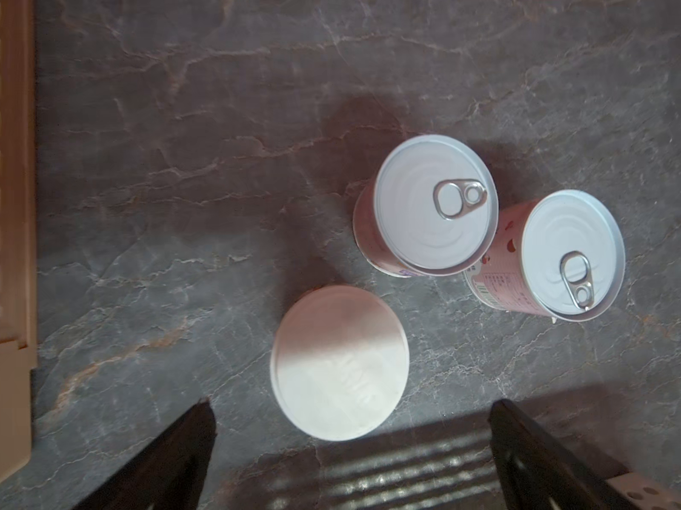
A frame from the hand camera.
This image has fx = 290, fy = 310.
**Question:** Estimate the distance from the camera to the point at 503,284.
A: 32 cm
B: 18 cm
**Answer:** B: 18 cm

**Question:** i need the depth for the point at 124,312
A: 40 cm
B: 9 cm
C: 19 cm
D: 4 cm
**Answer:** C: 19 cm

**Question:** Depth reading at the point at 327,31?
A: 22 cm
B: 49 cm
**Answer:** A: 22 cm

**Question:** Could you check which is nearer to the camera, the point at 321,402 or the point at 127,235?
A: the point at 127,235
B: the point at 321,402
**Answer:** B: the point at 321,402

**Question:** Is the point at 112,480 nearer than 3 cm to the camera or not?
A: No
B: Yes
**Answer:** A: No

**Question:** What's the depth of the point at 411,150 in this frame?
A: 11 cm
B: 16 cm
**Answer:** B: 16 cm

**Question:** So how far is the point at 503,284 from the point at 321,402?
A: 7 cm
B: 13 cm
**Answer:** B: 13 cm

